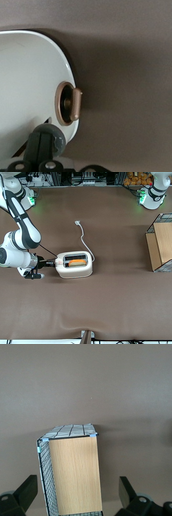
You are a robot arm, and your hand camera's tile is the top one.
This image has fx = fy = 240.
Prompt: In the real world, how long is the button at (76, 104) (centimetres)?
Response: 3.9 cm or so.

